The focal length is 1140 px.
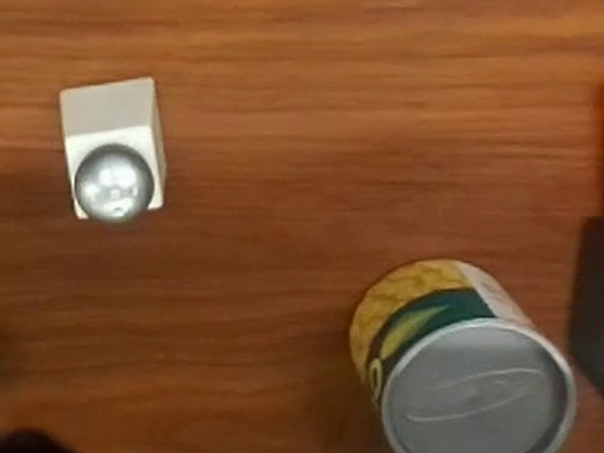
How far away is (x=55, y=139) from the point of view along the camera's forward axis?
1.374 ft

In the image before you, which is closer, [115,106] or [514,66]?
[115,106]

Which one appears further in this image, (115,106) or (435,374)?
(435,374)

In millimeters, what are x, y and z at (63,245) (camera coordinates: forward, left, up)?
(433, 91, -8)

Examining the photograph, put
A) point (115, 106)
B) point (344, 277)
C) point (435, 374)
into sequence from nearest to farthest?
point (115, 106) → point (435, 374) → point (344, 277)

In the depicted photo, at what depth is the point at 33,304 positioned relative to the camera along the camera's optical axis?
44.0 centimetres

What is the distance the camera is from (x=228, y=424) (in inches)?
18.48

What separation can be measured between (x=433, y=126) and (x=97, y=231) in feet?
0.430

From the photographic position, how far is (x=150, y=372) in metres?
0.457

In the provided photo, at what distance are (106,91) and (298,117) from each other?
0.238 feet

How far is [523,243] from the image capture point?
0.459m

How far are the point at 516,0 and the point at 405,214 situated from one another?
87mm

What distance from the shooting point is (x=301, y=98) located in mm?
428

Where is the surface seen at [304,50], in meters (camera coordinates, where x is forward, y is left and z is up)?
(0.422, 0.000, 0.064)

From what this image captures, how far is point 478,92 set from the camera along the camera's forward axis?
0.438m

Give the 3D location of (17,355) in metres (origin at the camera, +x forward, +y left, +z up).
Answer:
(0.446, 0.112, -0.052)

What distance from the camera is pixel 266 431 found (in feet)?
1.551

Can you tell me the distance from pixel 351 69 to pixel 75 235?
12.1cm

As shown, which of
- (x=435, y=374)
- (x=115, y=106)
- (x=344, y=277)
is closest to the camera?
(x=115, y=106)

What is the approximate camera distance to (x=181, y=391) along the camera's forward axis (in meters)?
0.462

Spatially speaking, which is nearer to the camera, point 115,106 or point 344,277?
point 115,106

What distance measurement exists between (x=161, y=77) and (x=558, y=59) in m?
0.143

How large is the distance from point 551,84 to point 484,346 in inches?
3.98
